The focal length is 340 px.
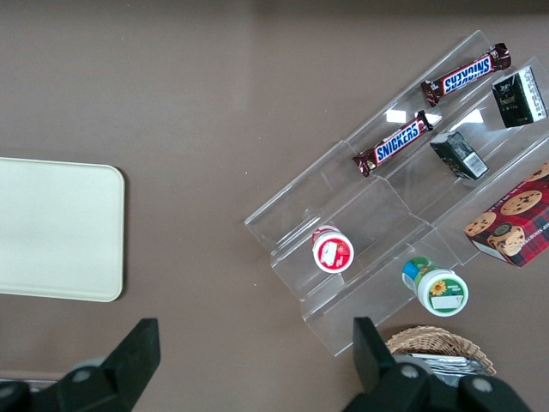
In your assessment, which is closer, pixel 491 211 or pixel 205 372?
pixel 491 211

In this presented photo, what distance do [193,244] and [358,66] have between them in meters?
0.419

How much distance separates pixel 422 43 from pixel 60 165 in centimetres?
65.5

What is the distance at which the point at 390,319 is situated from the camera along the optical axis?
612 mm

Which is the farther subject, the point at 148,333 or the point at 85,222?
the point at 85,222

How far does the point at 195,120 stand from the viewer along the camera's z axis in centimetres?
58.8

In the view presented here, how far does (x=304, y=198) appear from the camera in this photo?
1.957ft

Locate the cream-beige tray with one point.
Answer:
(51, 227)

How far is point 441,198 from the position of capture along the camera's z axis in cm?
58.1

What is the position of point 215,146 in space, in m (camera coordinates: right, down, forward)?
(-0.111, -0.099, 0.592)

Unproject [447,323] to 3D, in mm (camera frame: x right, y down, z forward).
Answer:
(296, 212, 605)

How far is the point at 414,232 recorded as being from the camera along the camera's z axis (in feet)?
1.687

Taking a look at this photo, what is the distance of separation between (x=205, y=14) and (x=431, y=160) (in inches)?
17.66

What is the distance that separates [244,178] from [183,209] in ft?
0.411

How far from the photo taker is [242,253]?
24.12 inches

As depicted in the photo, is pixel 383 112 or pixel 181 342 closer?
pixel 383 112

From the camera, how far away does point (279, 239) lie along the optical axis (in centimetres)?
60.3

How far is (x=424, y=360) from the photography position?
588 mm
